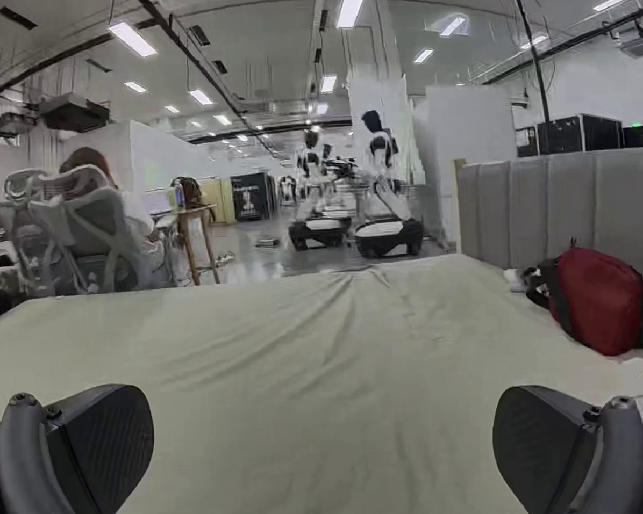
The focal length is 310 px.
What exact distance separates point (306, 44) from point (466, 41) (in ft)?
12.948

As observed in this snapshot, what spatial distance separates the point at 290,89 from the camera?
7.217m

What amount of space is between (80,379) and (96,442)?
63.0cm

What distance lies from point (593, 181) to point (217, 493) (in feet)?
2.784

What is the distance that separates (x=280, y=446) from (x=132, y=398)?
325mm

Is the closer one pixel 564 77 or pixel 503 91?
pixel 503 91

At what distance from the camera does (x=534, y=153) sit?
3575mm

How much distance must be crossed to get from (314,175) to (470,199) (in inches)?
113.80

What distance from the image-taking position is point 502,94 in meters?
2.644

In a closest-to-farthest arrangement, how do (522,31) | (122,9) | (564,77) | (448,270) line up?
(448,270), (122,9), (564,77), (522,31)

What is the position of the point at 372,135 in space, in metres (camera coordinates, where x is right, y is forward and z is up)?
(0.517, 2.919, 1.237)

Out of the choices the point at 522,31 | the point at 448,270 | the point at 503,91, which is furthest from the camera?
the point at 522,31

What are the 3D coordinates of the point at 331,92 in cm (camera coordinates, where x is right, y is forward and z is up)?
(23.8, 683.7, 406.7)

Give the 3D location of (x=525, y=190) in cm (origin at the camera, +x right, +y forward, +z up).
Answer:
(56.3, 70.9, 17.6)

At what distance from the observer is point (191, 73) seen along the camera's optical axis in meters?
5.989

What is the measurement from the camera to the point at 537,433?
0.065 meters

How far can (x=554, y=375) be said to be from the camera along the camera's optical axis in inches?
14.58

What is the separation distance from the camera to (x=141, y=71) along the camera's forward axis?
18.074 ft

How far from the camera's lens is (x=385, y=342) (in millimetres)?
581

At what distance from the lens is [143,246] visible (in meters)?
1.256

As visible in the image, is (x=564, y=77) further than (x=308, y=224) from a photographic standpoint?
Yes

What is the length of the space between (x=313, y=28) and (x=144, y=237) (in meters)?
5.926

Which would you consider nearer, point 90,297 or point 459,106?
point 90,297
